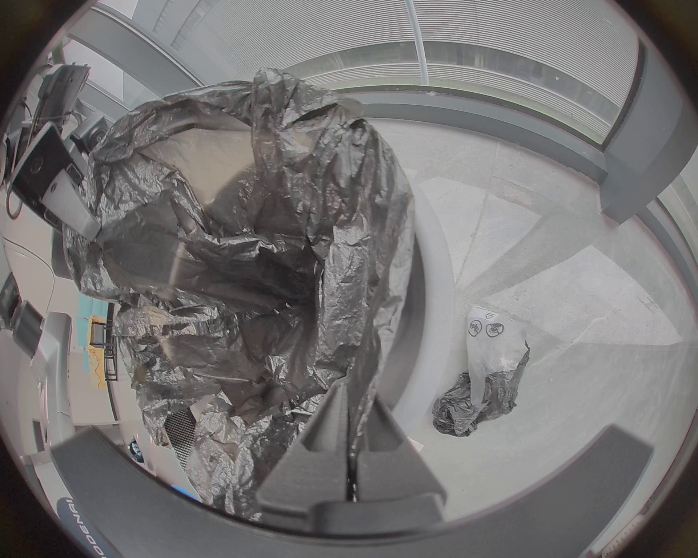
Please report the distance between the lens and the point at (476,415). (in m) Number only.
0.165
Please report the distance between the lens and the point at (503,379). (in m) Number only.
0.159
Please report the distance between the lens and the point at (486,351). (in m) Number only.
0.188
Please report the distance between the lens and the point at (434,435). (in m) Number only.
0.234
Please report the distance between the lens and the point at (505,218). (in m) Number only.
0.270
Please report the distance between the lens and the point at (446,203). (in m) Number only.
0.315
How far away does the point at (465,232) sit from the point where this was shot? (in m) Number only.
0.293
